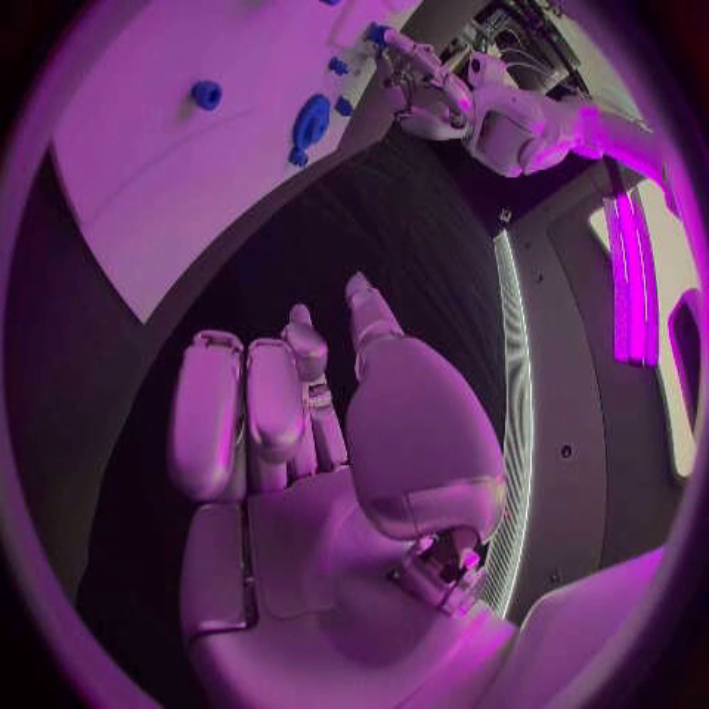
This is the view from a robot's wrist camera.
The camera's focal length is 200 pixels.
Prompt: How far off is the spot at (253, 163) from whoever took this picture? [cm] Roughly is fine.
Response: 16 cm

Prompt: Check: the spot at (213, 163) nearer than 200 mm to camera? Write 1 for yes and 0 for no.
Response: 1

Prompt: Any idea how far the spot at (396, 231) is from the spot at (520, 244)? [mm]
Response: 2092 mm

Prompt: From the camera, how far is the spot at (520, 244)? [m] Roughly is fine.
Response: 1.78 m

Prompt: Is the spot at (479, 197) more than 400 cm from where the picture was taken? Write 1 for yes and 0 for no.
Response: 0

